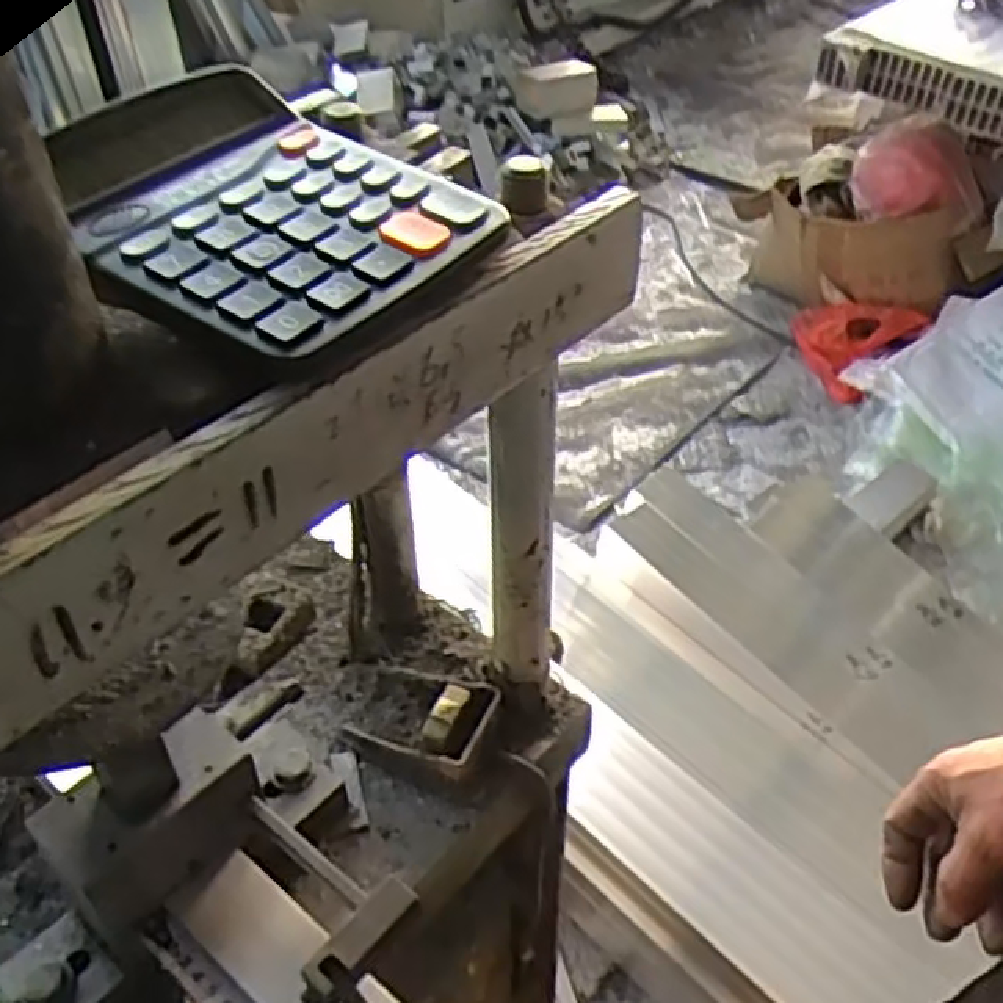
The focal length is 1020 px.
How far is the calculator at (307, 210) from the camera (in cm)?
35.3
